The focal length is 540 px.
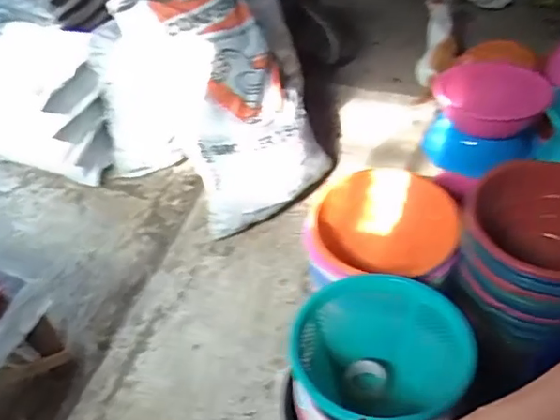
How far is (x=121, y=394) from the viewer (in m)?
1.596

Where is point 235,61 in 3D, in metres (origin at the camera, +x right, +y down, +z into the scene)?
(-0.135, -0.457, 1.668)

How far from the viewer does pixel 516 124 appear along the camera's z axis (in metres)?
1.651

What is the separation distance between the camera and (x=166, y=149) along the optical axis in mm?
2073

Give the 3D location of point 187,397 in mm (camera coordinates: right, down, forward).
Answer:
(-265, 537, 1559)

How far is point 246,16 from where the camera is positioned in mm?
1649

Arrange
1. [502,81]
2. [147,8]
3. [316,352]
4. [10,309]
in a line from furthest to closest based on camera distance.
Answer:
1. [502,81]
2. [147,8]
3. [10,309]
4. [316,352]

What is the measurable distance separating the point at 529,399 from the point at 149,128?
170.6cm

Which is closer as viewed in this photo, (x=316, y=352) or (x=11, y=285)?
(x=316, y=352)

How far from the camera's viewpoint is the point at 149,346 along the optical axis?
5.489ft

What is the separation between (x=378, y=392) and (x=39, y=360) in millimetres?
997

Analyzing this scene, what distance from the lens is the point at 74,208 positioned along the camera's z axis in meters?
2.101

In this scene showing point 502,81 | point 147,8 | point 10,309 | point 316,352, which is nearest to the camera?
point 316,352

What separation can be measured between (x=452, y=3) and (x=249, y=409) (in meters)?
1.806

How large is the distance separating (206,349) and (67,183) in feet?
3.021

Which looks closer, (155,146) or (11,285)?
(11,285)

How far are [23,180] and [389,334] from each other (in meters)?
1.598

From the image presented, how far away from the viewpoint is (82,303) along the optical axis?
5.960 feet

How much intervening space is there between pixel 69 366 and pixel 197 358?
14.89 inches

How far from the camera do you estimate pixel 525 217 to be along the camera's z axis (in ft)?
4.040

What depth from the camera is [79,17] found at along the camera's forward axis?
6.514 feet

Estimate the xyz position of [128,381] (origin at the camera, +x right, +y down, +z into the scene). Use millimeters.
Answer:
(-449, 506, 1615)

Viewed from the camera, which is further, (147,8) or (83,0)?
(83,0)
